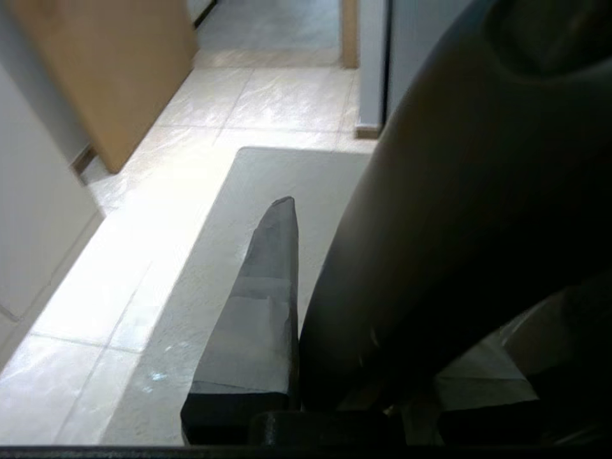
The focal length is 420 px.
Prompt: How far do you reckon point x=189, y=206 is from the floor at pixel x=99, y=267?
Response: approx. 44.1 centimeters

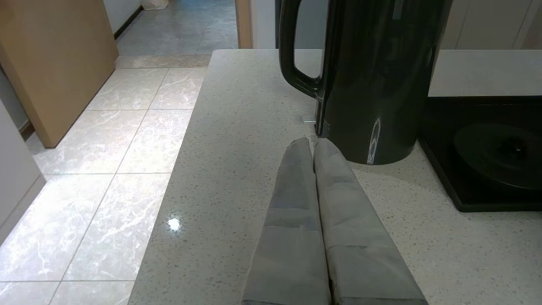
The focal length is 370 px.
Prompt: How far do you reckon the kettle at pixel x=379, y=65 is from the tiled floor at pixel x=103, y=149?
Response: approx. 192.1 centimeters

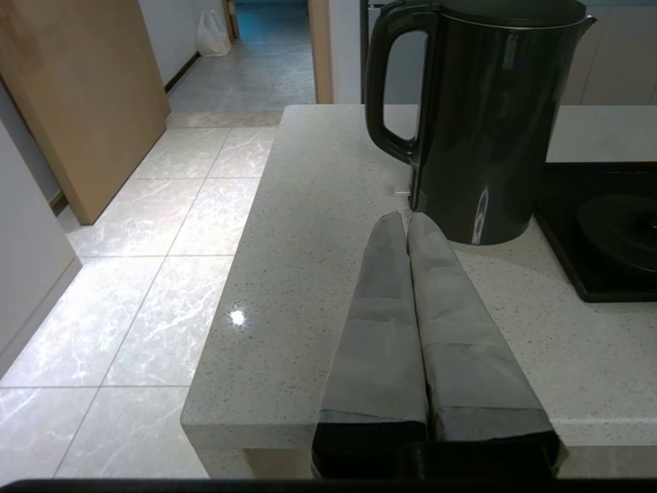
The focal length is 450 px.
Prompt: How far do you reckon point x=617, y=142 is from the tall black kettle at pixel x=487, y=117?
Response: approx. 39.8 centimeters

